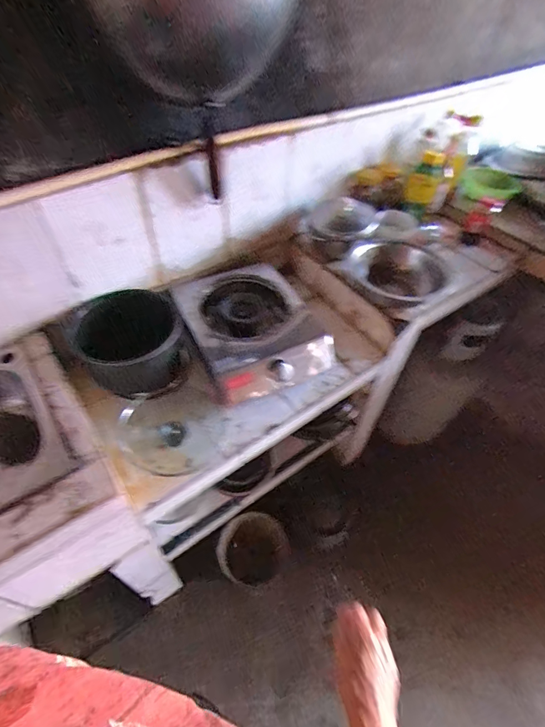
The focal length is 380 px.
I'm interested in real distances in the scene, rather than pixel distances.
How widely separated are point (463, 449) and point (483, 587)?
454 millimetres

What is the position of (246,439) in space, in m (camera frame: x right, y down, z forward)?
(-0.058, 0.169, 0.833)

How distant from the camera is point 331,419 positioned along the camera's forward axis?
107.6 centimetres

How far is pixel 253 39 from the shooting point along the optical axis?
2.122ft

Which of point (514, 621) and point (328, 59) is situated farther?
point (514, 621)

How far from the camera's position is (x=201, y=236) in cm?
93.6

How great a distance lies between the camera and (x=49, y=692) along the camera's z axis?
0.782 ft

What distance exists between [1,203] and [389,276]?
84.5 centimetres

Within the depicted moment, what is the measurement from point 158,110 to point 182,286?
1.292 ft

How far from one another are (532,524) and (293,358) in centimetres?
111.3

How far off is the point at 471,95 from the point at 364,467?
4.282 feet

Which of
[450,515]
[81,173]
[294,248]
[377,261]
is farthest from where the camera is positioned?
[450,515]

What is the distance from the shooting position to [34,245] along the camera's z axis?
28.70 inches

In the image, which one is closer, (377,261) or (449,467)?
(377,261)

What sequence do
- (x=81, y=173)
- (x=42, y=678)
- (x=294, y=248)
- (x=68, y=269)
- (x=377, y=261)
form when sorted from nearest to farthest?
(x=42, y=678), (x=81, y=173), (x=68, y=269), (x=377, y=261), (x=294, y=248)

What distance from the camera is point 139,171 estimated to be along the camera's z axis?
734mm

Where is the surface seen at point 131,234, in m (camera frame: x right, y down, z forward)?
(-0.310, -0.284, 0.828)

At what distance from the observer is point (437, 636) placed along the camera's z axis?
1173mm

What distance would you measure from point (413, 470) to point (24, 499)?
50.24 inches

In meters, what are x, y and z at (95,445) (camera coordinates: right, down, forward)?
(-0.315, 0.146, 0.672)

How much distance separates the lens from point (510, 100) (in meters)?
1.34

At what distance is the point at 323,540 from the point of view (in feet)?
4.22

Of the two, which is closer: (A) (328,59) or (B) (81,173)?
(B) (81,173)
